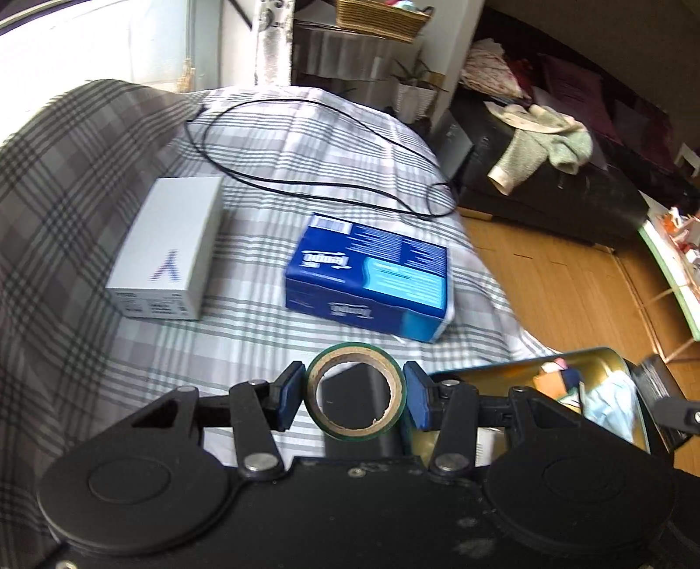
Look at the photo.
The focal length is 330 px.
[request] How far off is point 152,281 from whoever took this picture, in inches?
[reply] ~10.5 inches
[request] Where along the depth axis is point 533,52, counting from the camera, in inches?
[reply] ~62.6 inches
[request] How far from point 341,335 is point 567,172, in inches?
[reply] ~41.9 inches
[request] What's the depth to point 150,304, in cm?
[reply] ~27.9 centimetres
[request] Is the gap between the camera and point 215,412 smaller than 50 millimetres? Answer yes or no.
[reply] no
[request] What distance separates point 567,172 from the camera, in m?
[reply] ~0.933 metres
